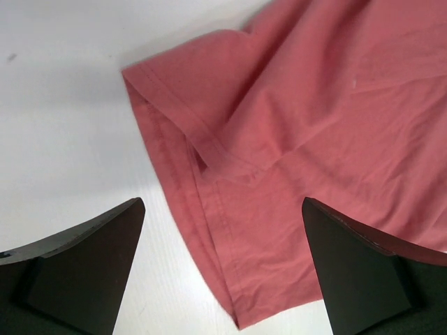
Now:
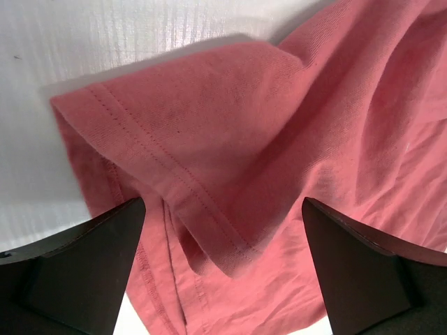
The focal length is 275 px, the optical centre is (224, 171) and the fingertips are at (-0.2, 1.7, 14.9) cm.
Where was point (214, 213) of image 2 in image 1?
[209, 137]
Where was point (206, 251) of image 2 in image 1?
[210, 165]
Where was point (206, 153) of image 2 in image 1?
[202, 98]
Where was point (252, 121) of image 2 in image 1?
[224, 74]
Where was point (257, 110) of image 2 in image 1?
[226, 67]
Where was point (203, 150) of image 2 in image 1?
[197, 95]
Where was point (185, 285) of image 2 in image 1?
[210, 211]
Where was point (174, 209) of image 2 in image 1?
[189, 139]
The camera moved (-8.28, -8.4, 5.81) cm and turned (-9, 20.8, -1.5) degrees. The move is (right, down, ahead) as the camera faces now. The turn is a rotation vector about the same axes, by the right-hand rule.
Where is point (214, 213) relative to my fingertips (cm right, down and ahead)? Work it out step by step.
Match in image 1: (209, 137)
Lens distortion: small
With the camera's turn undone = (209, 137) rotated by (9, -20.8, 1.5) degrees = (101, 84)
Parallax in y = 84 - 213 = -129 px
Pixels from centre = 84 - 171 = -87 px
Depth = (focal length × move down - pixels from centre × move ahead) / parallax = (275 × (-8.4) - (-87) × 5.81) / (-129) = (-2310 - (-505.47)) / (-129) = -1804.53 / (-129) = 14.0 cm
Right of the camera = (x - centre x) × depth / focal length = (214 - 224) × 14.0 / 275 = -0.5 cm
Down from the camera = (y - centre y) × depth / focal length = (213 - 171) × 14.0 / 275 = 2.1 cm
From the fingertips = (right, down, depth) - fingertips = (-0.5, 2.1, 14.0) - (-0.2, 1.7, 14.9) = (-0.3, 0.4, -0.9) cm
Between the fingers? yes
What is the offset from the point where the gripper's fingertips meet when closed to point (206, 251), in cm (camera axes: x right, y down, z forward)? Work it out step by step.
Match in image 1: (210, 165)
Lens distortion: small
With the camera's turn undone = (210, 165) rotated by (9, -20.8, 1.5) degrees = (103, 116)
Parallax in y = 116 - 251 = -135 px
Pixels from centre = 116 - 171 = -55 px
Depth = (focal length × move down - pixels from centre × move ahead) / parallax = (275 × (-8.4) - (-55) × 5.81) / (-135) = (-2310 - (-319.55)) / (-135) = -1990.45 / (-135) = 14.7 cm
Right of the camera = (x - centre x) × depth / focal length = (206 - 224) × 14.7 / 275 = -1.0 cm
Down from the camera = (y - centre y) × depth / focal length = (251 - 171) × 14.7 / 275 = 4.3 cm
From the fingertips = (right, down, depth) - fingertips = (-1.0, 4.3, 14.7) - (-0.2, 1.7, 14.9) = (-0.8, 2.6, -0.2) cm
Between the fingers? maybe
